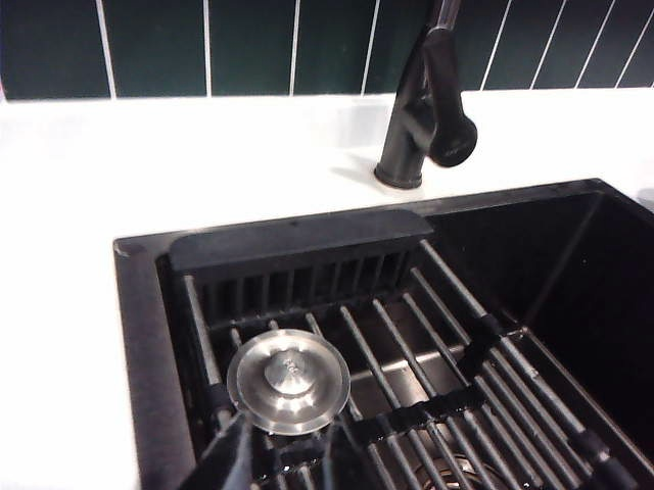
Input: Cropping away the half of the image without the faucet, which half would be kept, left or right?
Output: right
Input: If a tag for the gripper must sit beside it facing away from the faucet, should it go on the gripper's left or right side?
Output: left
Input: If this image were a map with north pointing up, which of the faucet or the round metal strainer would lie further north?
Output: the faucet
